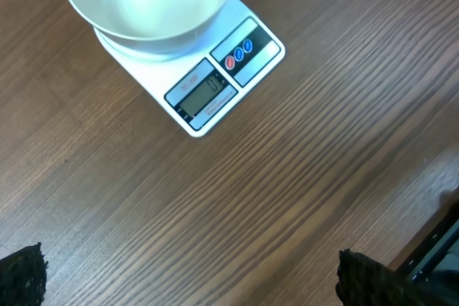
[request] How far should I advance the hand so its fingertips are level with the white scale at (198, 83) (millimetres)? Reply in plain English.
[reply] Projected onto the approach axis, the distance from the fingertips to the white scale comes to 280 mm.
